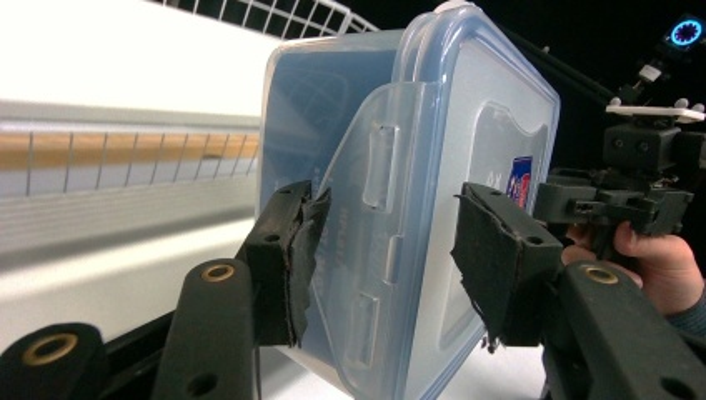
Measure how far the side latch at (378, 167) and the spot at (568, 195) are from each other. Measure in cm. Number only.

17.0

Measure how far the spot at (610, 210) and the spot at (277, 129) are from each other. Measure in cm. Number only.

20.9

Measure how far the spot at (467, 207) and the spot at (380, 94) are from each other. Measure in cm. Number only.

3.9

Measure how far the spot at (240, 300) and the spot at (318, 127) are from each other. Measure in cm. Number only.

7.5

Is the distance from the camera to the side latch at (378, 167) greater than the distance to the spot at (610, 210)?

no

